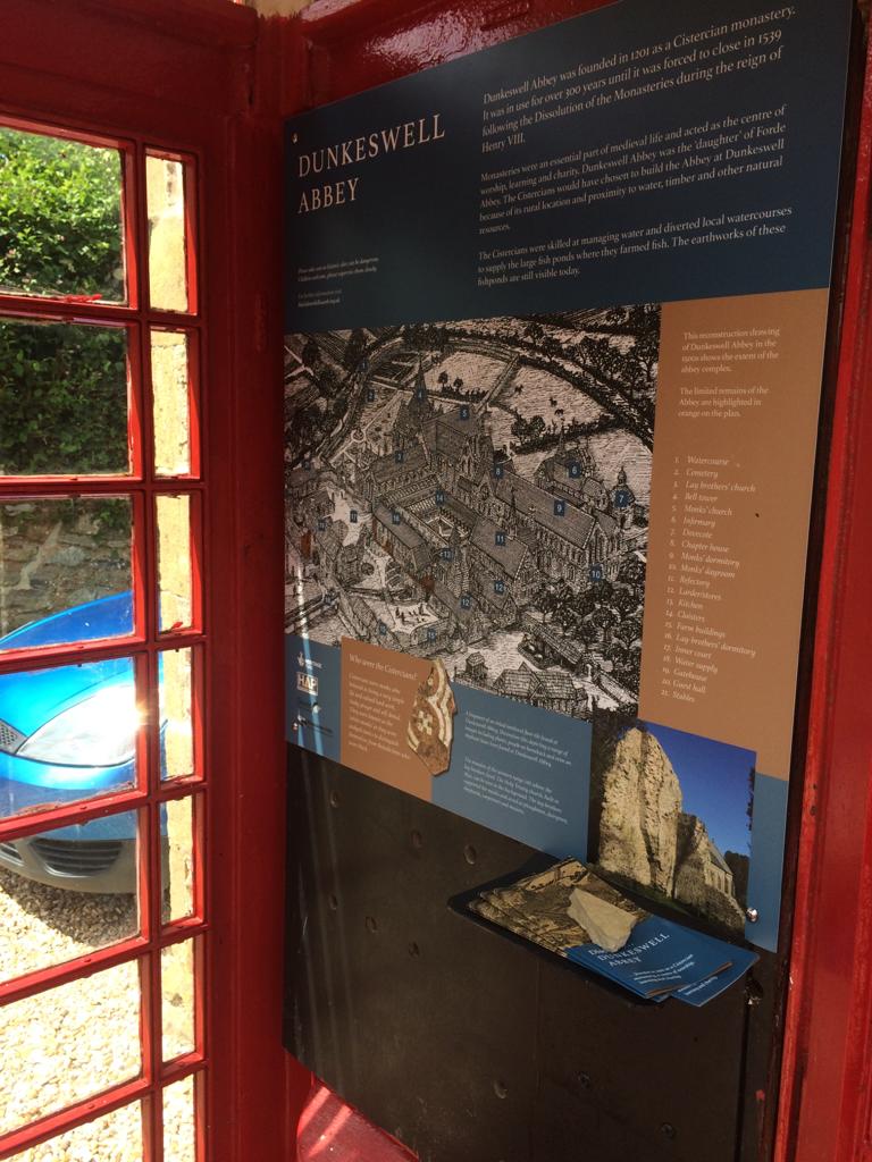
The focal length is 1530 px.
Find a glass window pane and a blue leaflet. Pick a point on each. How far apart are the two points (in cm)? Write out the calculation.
Glass window pane: at (166, 234), depth: about 182.2 cm
Blue leaflet: at (667, 960), depth: about 146.7 cm
Gap in the image plane: about 94.5 cm
Depth gap = 182.2 - 146.7 = 35.5 cm
Straight-line distance = sqrt(gap in the image plane^2 + depth gap^2) = sqrt(94.5^2 + 35.5^2) = 100.9 cm
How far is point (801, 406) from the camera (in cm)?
141.1
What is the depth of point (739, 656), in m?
1.477
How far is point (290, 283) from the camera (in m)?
1.901
